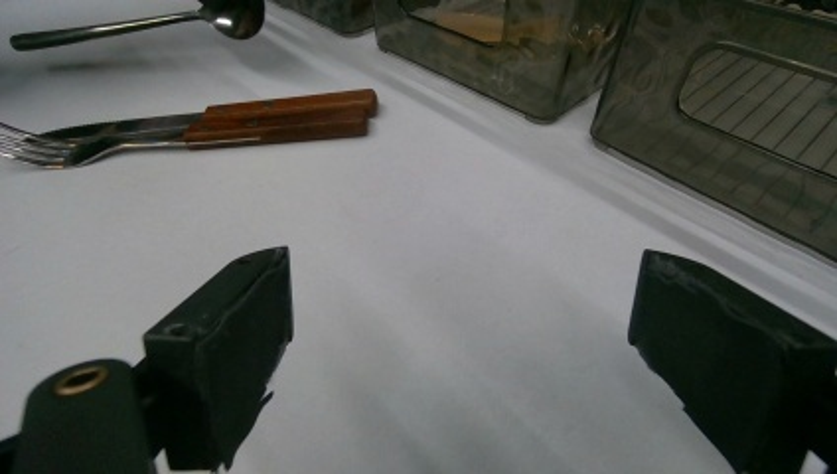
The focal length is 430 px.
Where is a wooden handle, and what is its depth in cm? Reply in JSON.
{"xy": [210, 133], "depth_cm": 22.7}
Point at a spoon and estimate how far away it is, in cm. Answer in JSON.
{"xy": [233, 24], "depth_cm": 25.3}
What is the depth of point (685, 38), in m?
0.162
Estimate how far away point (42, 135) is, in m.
0.241
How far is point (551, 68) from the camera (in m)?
0.211
